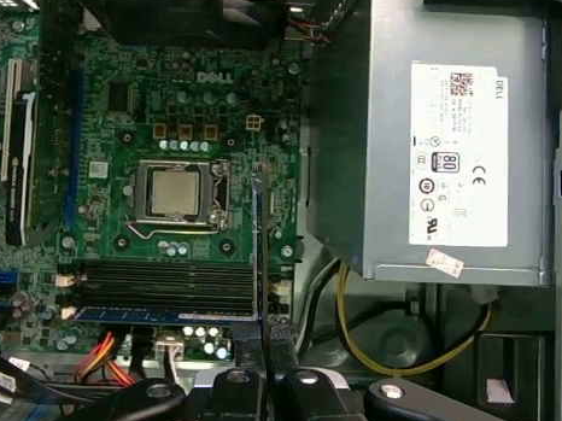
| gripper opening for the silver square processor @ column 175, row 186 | 0.03 m |
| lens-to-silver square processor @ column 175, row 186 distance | 0.34 m |
